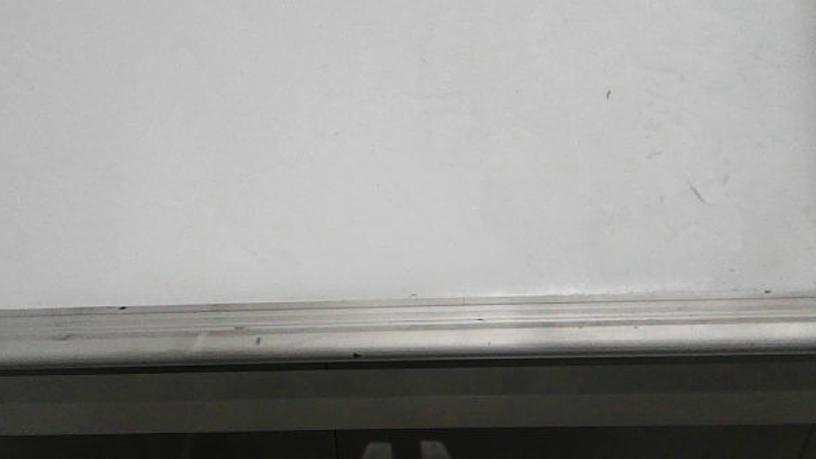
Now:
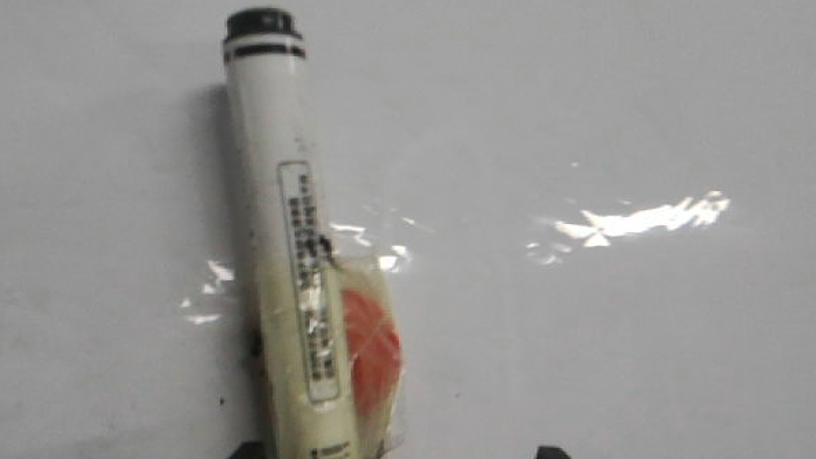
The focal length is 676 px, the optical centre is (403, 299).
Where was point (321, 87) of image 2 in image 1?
out of view
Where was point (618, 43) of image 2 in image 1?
out of view
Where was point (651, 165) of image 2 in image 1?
out of view
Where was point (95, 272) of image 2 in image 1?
out of view
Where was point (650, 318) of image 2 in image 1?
out of view
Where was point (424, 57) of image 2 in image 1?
out of view
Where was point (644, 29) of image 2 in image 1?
out of view
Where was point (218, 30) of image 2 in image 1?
out of view
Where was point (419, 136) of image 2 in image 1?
out of view
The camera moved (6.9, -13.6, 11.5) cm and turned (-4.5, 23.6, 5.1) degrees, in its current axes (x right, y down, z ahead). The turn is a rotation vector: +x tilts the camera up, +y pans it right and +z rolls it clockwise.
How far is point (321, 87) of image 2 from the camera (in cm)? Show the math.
In image 1: out of view, so can't triangulate
Depth by eye ≈ 14.9 cm
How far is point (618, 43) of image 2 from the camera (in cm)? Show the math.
In image 1: out of view, so can't triangulate
Depth by eye ≈ 17.6 cm
